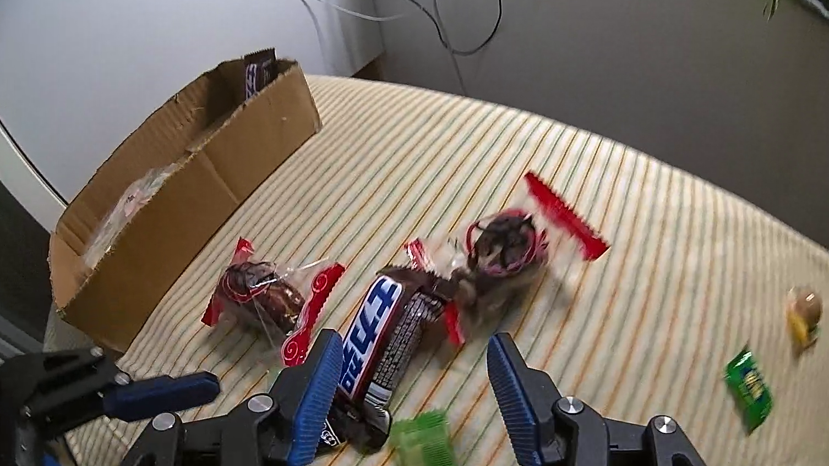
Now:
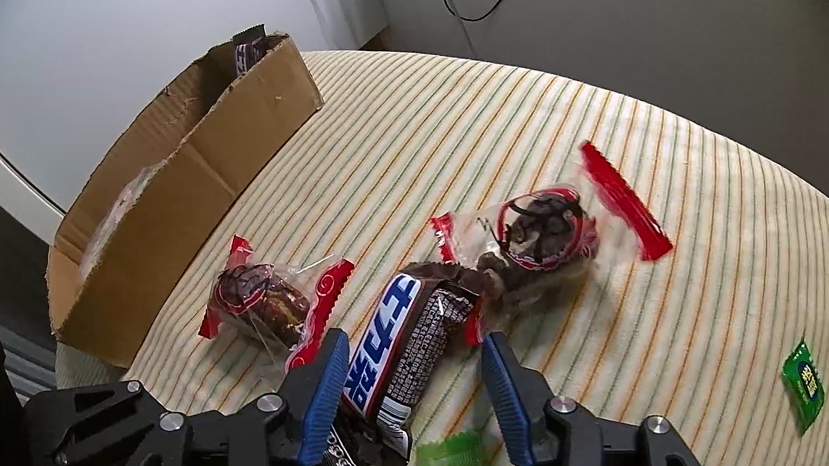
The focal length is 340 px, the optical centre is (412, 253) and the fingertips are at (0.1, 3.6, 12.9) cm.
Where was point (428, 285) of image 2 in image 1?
[408, 289]
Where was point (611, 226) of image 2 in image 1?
[560, 244]
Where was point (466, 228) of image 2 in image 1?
[440, 243]
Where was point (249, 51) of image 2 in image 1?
[259, 71]
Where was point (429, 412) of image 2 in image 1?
[402, 394]
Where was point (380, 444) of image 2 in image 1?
[363, 422]
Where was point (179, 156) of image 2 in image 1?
[194, 162]
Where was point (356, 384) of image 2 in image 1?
[345, 371]
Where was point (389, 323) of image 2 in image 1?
[373, 320]
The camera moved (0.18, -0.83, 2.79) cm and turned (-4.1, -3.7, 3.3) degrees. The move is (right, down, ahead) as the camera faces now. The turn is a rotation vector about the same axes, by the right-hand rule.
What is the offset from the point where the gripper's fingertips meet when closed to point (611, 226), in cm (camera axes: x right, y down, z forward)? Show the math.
Match in image 1: (560, 244)
Lens distortion: too large to triangulate
Depth: about 11.2 cm
Right of the camera: about 7.5 cm
Down from the camera: about -1.0 cm
From the fingertips = (right, down, depth) - fingertips = (7.5, -1.0, 11.2) - (0.1, 3.6, 12.9) = (7.4, -4.6, -1.7) cm
Would the fingertips close on that exact spot? no
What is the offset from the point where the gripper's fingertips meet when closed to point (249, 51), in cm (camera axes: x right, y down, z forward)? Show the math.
Match in image 1: (259, 71)
Lens distortion: too large to triangulate
Depth: about 20.1 cm
Right of the camera: about -12.3 cm
Down from the camera: about -15.3 cm
From the fingertips = (right, down, depth) - fingertips = (-12.3, -15.3, 20.1) - (0.1, 3.6, 12.9) = (-12.4, -18.9, 7.2) cm
Would the fingertips close on that exact spot? no
